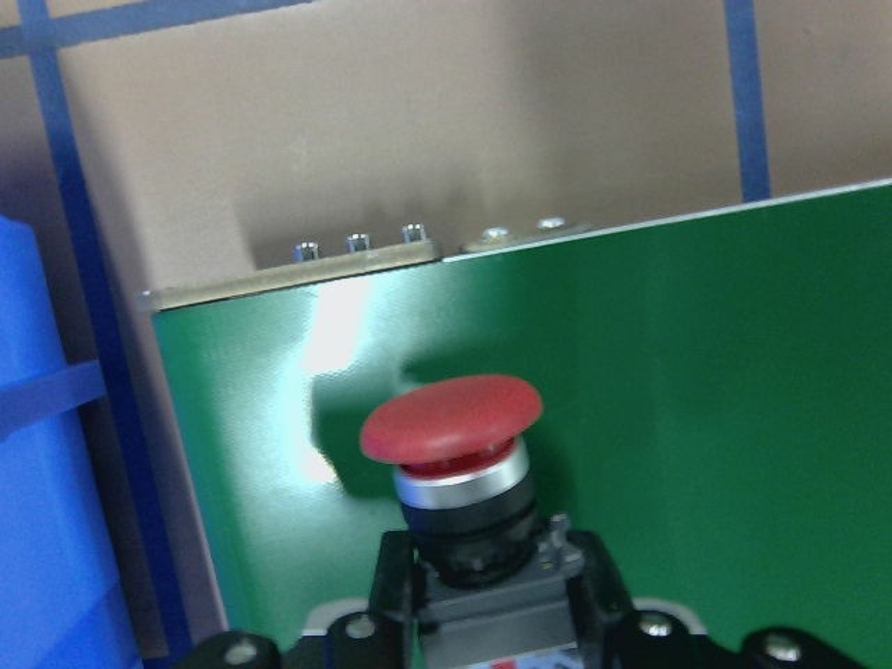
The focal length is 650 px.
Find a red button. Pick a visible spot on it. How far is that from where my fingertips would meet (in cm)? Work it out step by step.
Where the fingertips would meet: pixel (499, 568), depth ≈ 16.0 cm
Red button: pixel (450, 418), depth ≈ 13.3 cm
Forward = object depth − fingertip depth = 13.3 − 16.0 = -2.7 cm
Right of the fingertips ≈ -1.2 cm
Down from the fingertips ≈ -4.1 cm
Total distance = √(forward² + right² + down²) = √((-2.7)² + (-1.2)² + (-4.1)²) = 5.1 cm
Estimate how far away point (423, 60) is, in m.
0.225
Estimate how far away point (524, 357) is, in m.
0.170
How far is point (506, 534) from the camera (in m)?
0.132
